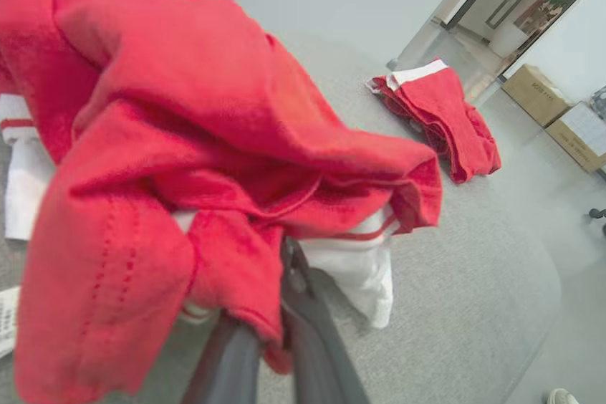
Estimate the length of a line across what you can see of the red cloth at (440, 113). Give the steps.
True size ≈ 13.4 cm
Edges: (414, 79), (487, 173)
Apparent size = √((487 - 414)² + (173 - 79)²) = 119 px
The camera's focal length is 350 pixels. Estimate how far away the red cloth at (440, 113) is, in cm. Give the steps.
Depth = focal length · true size / apparent size = 350 · 13.4 / 119 = 39.4 cm
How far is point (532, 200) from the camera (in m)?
1.661
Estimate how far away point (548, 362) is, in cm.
90.4
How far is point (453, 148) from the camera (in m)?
0.360
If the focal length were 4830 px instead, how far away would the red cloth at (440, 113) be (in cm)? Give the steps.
Depth = focal length · true size / apparent size = 4830 · 13.4 / 119 = 543.9 cm
